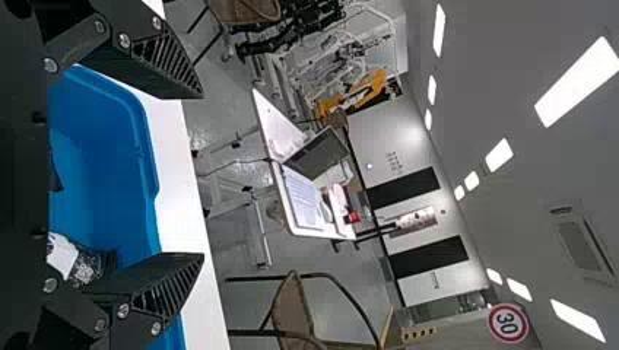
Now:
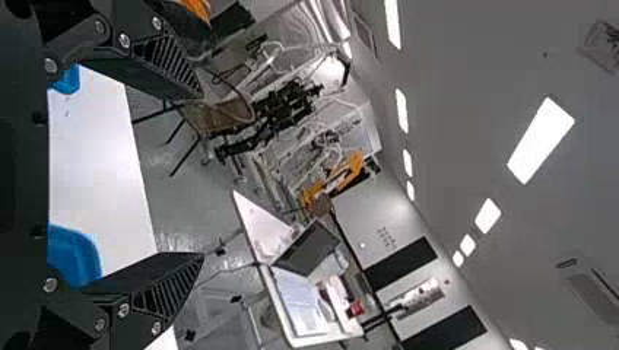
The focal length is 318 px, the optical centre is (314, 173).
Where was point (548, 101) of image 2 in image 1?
[601, 41]
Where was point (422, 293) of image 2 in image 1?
[417, 218]
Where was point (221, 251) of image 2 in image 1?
[236, 144]
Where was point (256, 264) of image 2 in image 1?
[268, 160]
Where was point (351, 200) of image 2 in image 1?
[366, 120]
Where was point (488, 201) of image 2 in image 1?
[503, 142]
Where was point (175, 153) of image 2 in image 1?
[196, 45]
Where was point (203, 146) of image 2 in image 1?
[225, 40]
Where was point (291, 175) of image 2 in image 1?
[309, 86]
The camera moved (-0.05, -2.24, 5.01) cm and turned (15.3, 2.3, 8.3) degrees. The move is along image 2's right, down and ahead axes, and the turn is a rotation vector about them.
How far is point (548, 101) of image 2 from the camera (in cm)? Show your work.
In image 1: (601, 41)
Lens distortion: small
Corrected for the turn = (601, 41) rotated by (-15.3, -2.3, -8.3) degrees = (543, 101)
Parallax in x = 543 − 548 = -5 px, too small to triangulate
Depth ≈ 235.4 cm
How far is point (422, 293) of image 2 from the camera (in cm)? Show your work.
In image 1: (417, 218)
Lens distortion: small
Corrected for the turn = (417, 218) rotated by (-15.3, -2.3, -8.3) degrees = (422, 293)
Parallax in x = 422 − 422 = 0 px, too small to triangulate
Depth ≈ 844.1 cm
